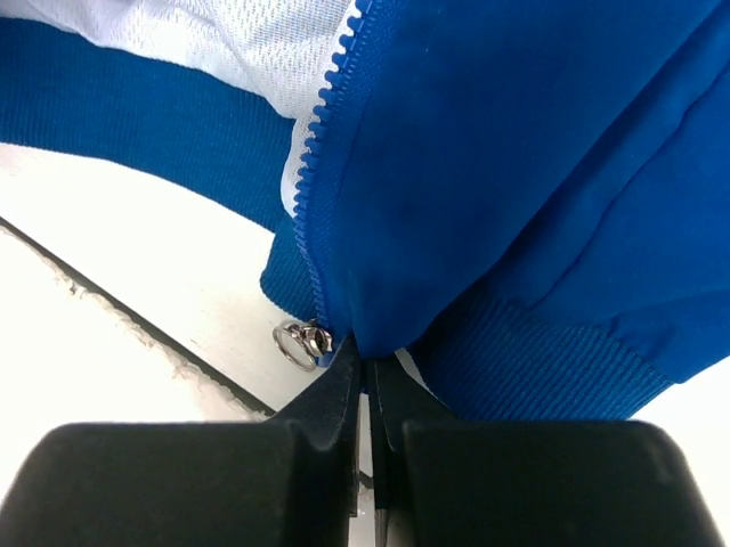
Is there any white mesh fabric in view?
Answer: Yes, there is white mesh fabric at the top left.
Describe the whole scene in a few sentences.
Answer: A blue garment with ribbed edging, a zipper and a white mesh lining lies on a white surface. Two dark gripper fingers reach in from the bottom of the picture and meet at the fabric near the lower end of the zipper. A dark gap with rough edges runs diagonally across the surface on the left.
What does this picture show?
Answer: It shows a dark two-fingered gripper at the edge of a blue zippered garment on a white surface.
Give the depth of the surface at column 162, row 218 relative to the camera. Round it.
Answer: around 7 inches
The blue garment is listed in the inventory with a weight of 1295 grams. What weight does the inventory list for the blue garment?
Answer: 1295 grams
